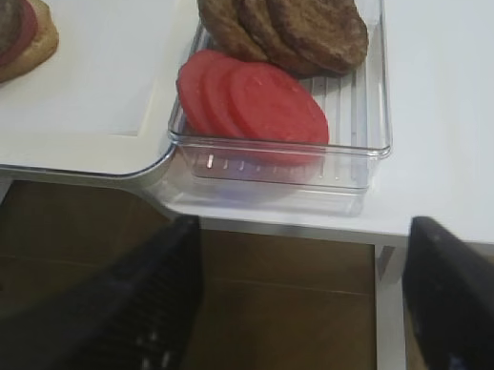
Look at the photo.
Prompt: How far do the fingertips need to slide left or right to match up with the patty at (317, 18), in centimetres?
Response: right: 0.9cm

Prompt: In the image seen by the wrist camera, must the arm shift upward or downward to aim at the patty at (317, 18)?
Response: up

Prompt: what's the forward distance to the patty at (317, 18) from the fingertips along the gripper's axis
In centimetres, please.
Response: 26.1cm

